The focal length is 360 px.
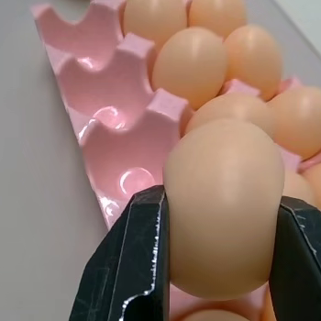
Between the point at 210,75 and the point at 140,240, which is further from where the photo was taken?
the point at 210,75

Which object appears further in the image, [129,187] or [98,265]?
[129,187]

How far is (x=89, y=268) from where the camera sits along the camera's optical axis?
6.5cm

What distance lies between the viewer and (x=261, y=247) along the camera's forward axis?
8.0cm

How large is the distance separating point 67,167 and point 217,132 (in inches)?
4.81

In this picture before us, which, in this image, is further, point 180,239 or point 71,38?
point 71,38

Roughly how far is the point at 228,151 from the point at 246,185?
1.0 cm

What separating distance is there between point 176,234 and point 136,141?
106 mm

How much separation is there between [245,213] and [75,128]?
11.1 centimetres

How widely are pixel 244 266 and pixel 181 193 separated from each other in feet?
0.071

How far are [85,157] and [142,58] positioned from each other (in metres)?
0.070

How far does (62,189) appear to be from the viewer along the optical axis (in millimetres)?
188

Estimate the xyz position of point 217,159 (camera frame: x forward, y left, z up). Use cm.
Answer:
(8.5, -1.3, 0.0)

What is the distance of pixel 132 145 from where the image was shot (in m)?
0.184

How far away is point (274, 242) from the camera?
0.081 meters

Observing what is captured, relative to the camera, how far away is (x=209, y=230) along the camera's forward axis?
7.9cm

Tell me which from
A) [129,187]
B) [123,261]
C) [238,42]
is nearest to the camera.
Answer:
[123,261]

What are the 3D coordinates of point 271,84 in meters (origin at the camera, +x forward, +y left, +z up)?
(0.212, -0.065, 0.045)

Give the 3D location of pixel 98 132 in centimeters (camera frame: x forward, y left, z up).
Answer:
(17.2, 2.8, 1.3)

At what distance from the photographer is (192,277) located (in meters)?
0.082

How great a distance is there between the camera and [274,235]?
8.1 cm

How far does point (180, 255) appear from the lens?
82 mm

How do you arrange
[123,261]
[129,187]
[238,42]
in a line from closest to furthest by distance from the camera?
1. [123,261]
2. [129,187]
3. [238,42]
